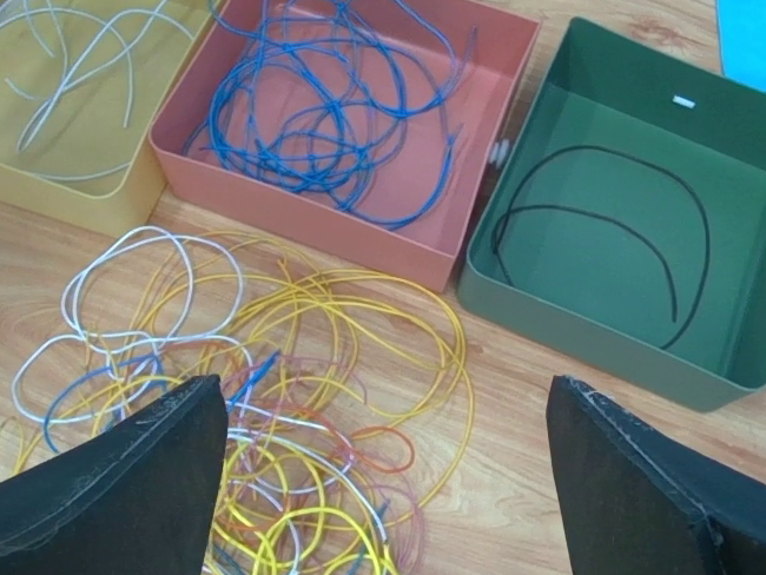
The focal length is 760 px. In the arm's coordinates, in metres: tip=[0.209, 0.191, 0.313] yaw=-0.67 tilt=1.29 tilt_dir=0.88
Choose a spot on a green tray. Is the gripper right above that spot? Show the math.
Green tray: pixel (562, 277)
Where the gripper would land: (356, 554)
Offset right in the picture ~ 0.131 m
Offset up in the picture ~ 0.173 m
Picture right, in the arm's axes = (cos(yaw), sin(yaw)) = (cos(-0.67), sin(-0.67)) = (0.784, -0.621)
Picture up, in the arm's axes = (-sin(yaw), cos(yaw)) = (0.621, 0.784)
Move = offset right * picture right + offset up * picture up = 0.131 * (0.784, -0.621) + 0.173 * (0.621, 0.784) = (0.210, 0.054) m
New position = tip + move = (0.209, 0.191) + (0.210, 0.054) = (0.419, 0.245) m
Distance to move = sqrt(0.210**2 + 0.054**2) = 0.217 m
Lined up (within 0.02 m)? 0.217 >= 0.02, so no
